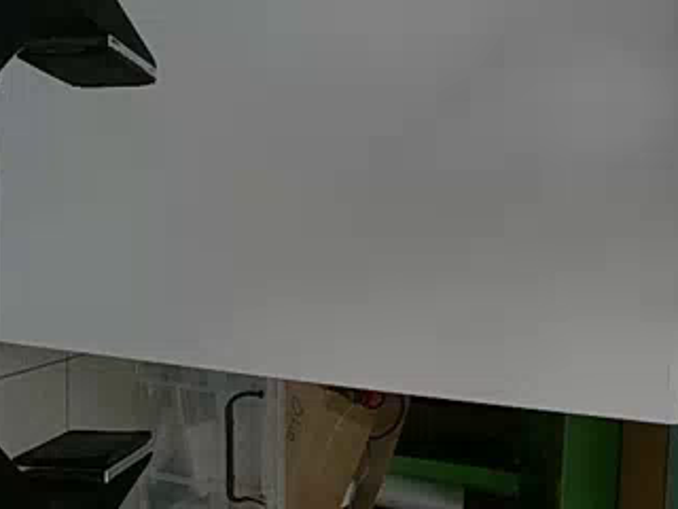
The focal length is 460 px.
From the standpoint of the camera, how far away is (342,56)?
0.426 metres

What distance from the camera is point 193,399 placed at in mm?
855

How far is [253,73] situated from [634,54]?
339mm

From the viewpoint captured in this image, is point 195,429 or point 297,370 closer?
point 297,370

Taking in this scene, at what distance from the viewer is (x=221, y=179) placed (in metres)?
0.472

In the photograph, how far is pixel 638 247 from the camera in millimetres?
348

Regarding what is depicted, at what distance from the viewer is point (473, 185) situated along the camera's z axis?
1.278ft

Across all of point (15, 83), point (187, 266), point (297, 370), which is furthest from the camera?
point (15, 83)

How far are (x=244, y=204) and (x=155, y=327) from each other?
0.549ft

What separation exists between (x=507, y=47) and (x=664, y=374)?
0.300 meters

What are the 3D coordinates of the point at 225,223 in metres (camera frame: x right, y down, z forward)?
(-0.112, -0.031, 0.472)

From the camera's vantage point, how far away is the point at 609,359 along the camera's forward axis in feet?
1.173

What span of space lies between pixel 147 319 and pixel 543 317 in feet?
1.312

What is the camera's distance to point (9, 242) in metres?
0.568

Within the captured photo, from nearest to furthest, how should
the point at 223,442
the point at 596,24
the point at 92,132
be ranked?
the point at 596,24 < the point at 92,132 < the point at 223,442

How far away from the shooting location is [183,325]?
49.1 cm

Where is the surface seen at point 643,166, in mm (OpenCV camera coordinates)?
(244, -71, 345)

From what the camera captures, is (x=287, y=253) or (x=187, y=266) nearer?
(x=287, y=253)

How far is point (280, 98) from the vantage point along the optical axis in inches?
17.63

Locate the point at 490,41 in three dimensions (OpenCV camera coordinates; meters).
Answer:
(0.130, -0.183, 0.381)

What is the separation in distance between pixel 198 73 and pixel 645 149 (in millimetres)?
421

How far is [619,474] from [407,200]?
39.1 centimetres

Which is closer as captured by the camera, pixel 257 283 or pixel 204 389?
pixel 257 283
